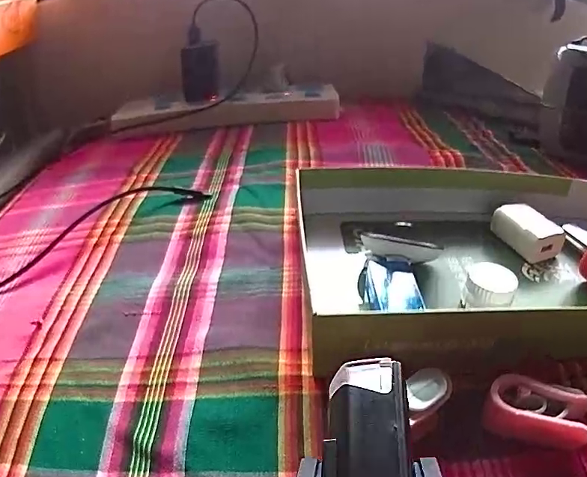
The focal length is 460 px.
Between the point at <502, 350> and the point at <143, 272>, the nearer to the camera turns out to be the point at <502, 350>.
Relative to the camera, the point at <82, 41> sits at a depth of 54.4 cm.
The scene depth at the point at <231, 257> is 27.9 cm.
The distance from the camera to the point at <481, 403> is 17.8 cm.
The estimated depth of the point at <453, 43> from the camera is 56.0 cm.
The z-distance from the camera to the point at <121, 181> is 38.9 cm.
